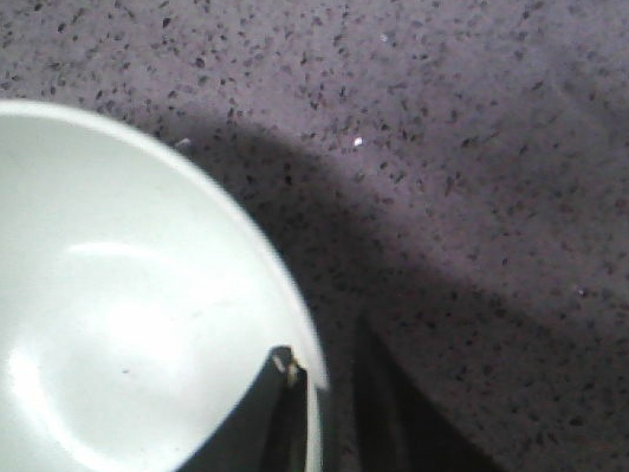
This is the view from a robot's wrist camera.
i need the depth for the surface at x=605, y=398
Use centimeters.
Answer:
Roughly 15.7cm from the viewpoint.
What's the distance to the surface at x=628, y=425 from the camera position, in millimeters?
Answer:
156mm from the camera.
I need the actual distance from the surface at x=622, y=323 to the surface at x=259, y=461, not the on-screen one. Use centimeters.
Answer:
About 12.2cm.
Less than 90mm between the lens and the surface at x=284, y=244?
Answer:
no
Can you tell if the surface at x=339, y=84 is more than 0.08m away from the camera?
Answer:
yes
